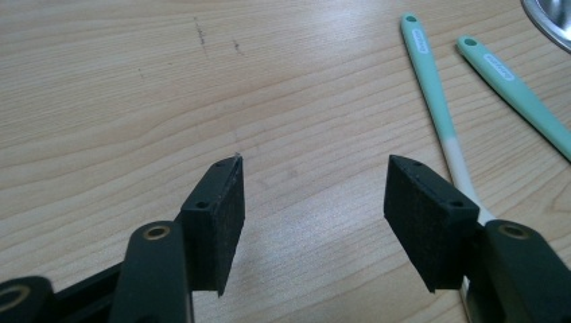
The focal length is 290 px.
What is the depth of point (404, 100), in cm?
17.9
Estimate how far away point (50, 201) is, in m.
0.143
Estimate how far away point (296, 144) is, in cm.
16.2
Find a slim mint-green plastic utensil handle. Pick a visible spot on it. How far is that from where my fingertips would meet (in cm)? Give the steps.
Where the fingertips would meet: at (310, 181), depth ≈ 11.4 cm
Slim mint-green plastic utensil handle: at (500, 77), depth ≈ 18.0 cm
Ahead = object depth − fingertip depth = 18.0 − 11.4 = 6.6 cm
Right of the fingertips ≈ 12.4 cm
Down from the fingertips ≈ -6.0 cm
Total distance = √(ahead² + right² + down²) = √(6.6² + 12.4² + (-6.0)²) = 15.3 cm
